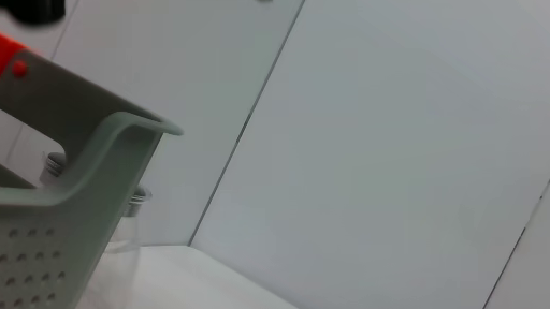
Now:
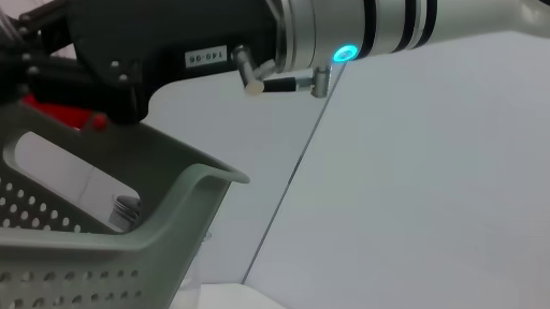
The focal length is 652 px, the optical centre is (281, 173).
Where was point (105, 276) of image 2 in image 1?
[16, 234]
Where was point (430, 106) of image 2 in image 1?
[379, 66]
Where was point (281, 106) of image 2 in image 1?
[228, 63]
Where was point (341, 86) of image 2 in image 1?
[289, 44]
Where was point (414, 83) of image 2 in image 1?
[363, 42]
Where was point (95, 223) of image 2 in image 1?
[14, 178]
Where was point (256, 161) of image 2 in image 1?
[201, 120]
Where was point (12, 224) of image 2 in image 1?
out of view
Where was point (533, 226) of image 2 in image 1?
[477, 188]
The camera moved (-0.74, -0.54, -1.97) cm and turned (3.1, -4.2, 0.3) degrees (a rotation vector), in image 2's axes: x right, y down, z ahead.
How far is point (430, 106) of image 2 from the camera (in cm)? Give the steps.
Same point in image 1: (379, 66)
Lens distortion: small
Corrected for the turn = (379, 66) rotated by (-3.1, 4.2, -0.3) degrees = (427, 100)
Disparity in y = 100 - 106 = -6 px, too small to triangulate
Depth by eye ≈ 87.4 cm
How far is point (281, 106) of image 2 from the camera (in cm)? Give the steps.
Same point in image 1: (228, 63)
Lens distortion: small
Corrected for the turn = (228, 63) rotated by (-3.1, 4.2, -0.3) degrees = (276, 99)
Disparity in y = 99 - 106 = -7 px, too small to triangulate
Depth by eye ≈ 82.7 cm
